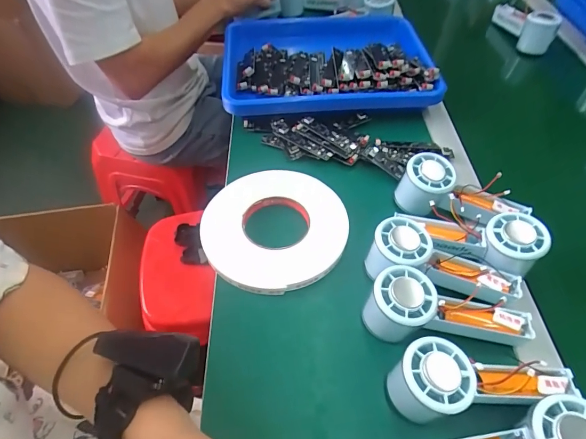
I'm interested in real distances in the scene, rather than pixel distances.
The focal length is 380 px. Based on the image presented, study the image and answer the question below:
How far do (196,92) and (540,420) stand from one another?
0.841 m

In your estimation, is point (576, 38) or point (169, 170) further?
point (169, 170)

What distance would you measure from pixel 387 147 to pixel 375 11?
0.357 m

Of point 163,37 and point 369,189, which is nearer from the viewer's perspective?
point 369,189

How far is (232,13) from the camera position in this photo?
2.292 feet

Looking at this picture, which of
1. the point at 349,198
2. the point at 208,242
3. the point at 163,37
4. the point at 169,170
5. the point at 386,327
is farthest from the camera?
the point at 169,170

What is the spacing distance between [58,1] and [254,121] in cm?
30.5

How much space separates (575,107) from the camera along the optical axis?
0.750m

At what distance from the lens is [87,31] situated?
563 millimetres

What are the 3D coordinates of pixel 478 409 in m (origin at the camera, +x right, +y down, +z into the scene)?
(0.158, 0.162, 0.324)

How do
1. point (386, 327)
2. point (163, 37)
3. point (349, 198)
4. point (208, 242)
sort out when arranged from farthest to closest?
point (163, 37), point (349, 198), point (208, 242), point (386, 327)

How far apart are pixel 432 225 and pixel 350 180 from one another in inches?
5.18

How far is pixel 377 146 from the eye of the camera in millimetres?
547

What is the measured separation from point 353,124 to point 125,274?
2.532ft

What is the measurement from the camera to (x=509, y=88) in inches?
31.69

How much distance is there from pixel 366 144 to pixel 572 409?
1.230ft

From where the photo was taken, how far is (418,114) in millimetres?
586

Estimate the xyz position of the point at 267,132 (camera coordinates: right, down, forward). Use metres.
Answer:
(-0.038, -0.129, 0.564)

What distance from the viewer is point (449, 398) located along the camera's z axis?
0.291 metres

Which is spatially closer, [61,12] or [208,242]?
[208,242]

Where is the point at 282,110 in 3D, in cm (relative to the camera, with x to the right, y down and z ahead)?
(-1.6, -16.1, 55.8)

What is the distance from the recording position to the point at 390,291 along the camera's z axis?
342 millimetres

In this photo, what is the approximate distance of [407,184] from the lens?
462 mm
